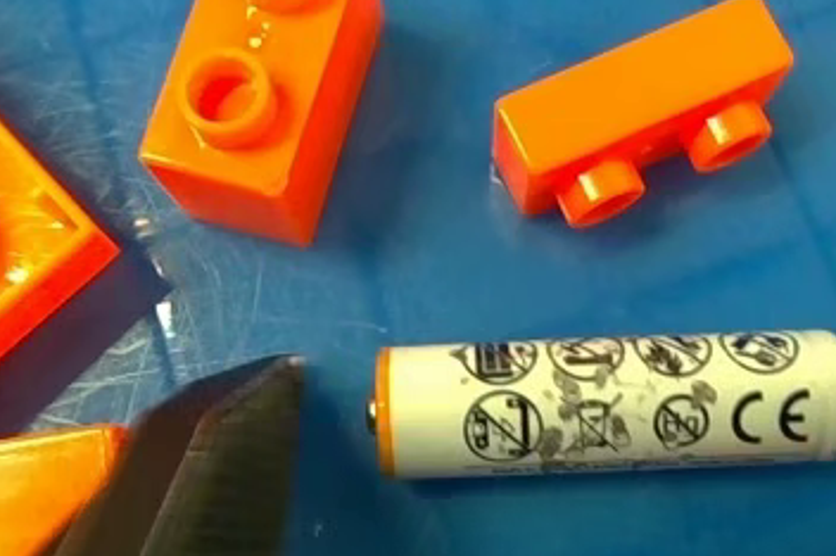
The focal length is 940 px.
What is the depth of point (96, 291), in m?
0.110
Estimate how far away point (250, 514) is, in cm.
8.1
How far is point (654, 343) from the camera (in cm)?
10.1
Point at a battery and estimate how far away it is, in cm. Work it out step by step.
Position in the image: (697, 397)
Edges: (609, 339), (615, 470)
Size in pixels = √((615 - 609)² + (470 - 339)²) = 131 px
Physical size ≈ 1.4 cm
Depth = focal length × physical size / size in pixels = 940 × 1.4 / 131 = 10.0 cm
